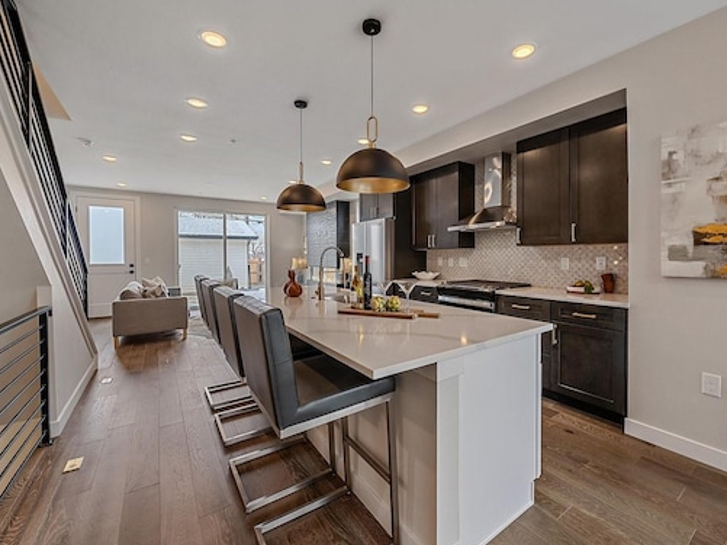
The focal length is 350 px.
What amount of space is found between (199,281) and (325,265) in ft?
15.2

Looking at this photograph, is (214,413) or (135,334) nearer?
(214,413)

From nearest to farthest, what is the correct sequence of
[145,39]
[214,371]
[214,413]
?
[145,39] < [214,413] < [214,371]

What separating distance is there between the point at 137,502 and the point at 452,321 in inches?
71.7

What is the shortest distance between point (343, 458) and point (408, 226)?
343 centimetres

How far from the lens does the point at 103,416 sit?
115 inches

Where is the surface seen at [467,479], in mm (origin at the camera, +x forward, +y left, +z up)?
(1411, -430, -828)

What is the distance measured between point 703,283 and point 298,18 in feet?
9.30

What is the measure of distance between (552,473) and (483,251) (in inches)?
105

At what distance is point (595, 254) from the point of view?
2970mm

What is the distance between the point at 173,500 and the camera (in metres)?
1.91

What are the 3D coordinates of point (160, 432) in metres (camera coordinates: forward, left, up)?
(2.63, 1.38, -1.10)

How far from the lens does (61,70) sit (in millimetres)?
2775

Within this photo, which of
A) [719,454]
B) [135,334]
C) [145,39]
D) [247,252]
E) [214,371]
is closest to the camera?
[719,454]

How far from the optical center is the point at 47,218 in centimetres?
258

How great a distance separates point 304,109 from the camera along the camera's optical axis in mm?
3280

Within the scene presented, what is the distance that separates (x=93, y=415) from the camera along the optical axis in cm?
296

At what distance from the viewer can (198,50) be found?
2.41 m

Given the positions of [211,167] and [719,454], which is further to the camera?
[211,167]

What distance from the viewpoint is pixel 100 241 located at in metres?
7.47

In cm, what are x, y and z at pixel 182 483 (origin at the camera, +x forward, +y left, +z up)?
(204, 96, -113)

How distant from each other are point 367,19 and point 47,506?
3.05 metres
